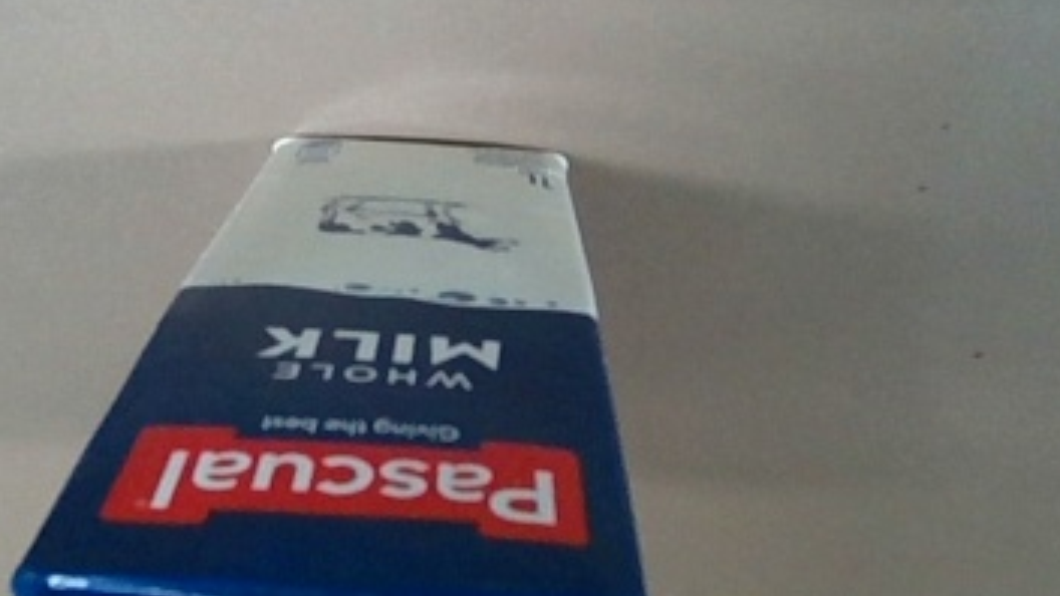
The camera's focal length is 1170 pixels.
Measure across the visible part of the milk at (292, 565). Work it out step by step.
Actual size ~ 6.9 cm
Edge pixels: (22, 565), (642, 565)
Size in pixels = 642 - 22 = 620 px
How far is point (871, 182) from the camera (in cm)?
29.9
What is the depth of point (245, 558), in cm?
13.0
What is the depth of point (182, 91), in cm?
29.6
